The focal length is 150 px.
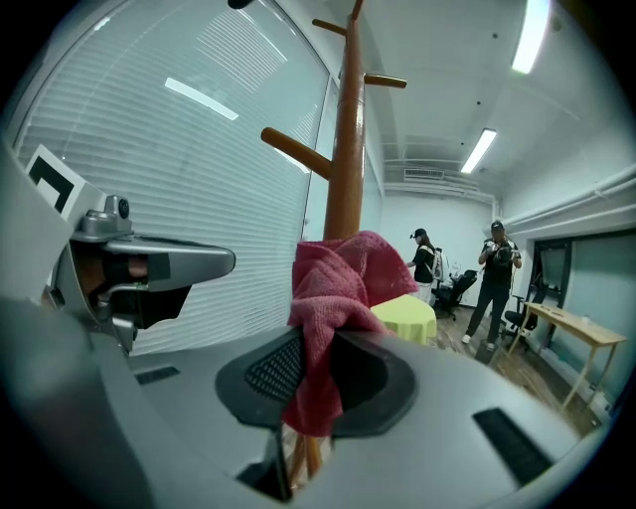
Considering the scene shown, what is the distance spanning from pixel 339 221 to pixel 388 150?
138.07 inches

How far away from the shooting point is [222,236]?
17.05 inches

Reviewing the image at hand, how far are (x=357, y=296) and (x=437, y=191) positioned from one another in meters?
4.00

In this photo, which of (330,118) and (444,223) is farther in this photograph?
(444,223)

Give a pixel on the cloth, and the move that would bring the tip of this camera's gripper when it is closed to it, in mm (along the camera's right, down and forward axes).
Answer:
(333, 289), offset (17, -30, -8)

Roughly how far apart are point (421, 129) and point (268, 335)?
326.0cm

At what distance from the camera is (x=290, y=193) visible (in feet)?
2.19

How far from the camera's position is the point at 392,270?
105 mm

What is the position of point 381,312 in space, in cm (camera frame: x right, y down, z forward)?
(37.5, 34.1, 81.9)

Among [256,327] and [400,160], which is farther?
[400,160]

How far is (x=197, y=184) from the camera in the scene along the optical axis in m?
0.34

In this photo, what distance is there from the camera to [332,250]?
11.3 cm

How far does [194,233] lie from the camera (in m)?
0.35

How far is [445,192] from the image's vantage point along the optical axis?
2631mm

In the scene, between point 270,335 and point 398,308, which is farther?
point 398,308

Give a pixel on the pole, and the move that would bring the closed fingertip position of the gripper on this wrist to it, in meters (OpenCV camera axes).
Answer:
[346, 130], offset (0.037, -0.183, 0.022)

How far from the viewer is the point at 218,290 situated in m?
0.43

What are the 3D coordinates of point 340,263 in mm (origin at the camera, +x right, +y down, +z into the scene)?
(16, 6, 105)

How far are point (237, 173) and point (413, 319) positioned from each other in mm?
1095
